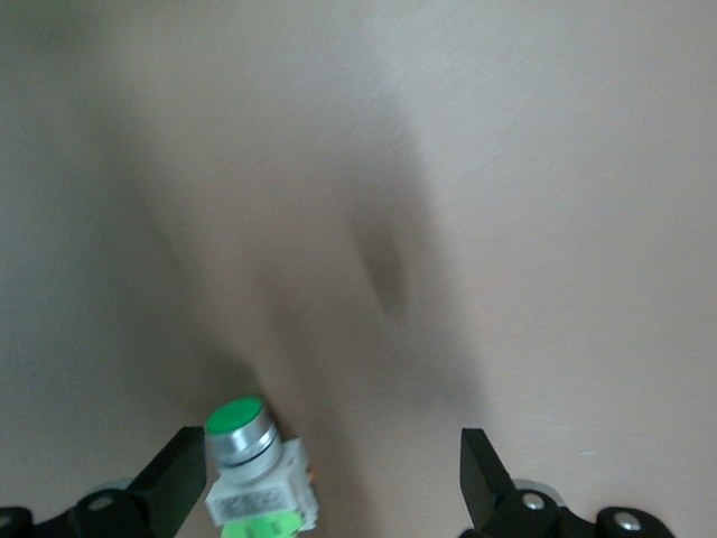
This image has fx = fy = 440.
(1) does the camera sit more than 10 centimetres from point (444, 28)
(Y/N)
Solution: Y
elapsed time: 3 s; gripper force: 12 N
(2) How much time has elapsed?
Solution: 3 s
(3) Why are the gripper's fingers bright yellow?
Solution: They aren't yellow; the gripper's fingers are black.
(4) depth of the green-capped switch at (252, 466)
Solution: 18.3 centimetres
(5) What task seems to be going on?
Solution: Picking up or placing a push button
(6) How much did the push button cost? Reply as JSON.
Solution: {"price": null, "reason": "can't tell from the photo"}
